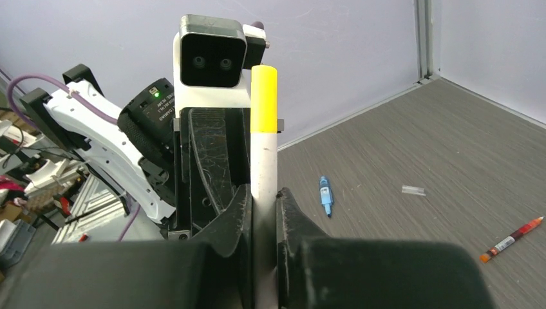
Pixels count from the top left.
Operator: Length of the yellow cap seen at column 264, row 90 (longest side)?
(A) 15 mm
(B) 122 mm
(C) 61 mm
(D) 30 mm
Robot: D
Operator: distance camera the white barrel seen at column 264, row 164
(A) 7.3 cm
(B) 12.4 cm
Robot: B
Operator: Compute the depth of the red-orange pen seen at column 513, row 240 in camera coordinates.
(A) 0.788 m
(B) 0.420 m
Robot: B
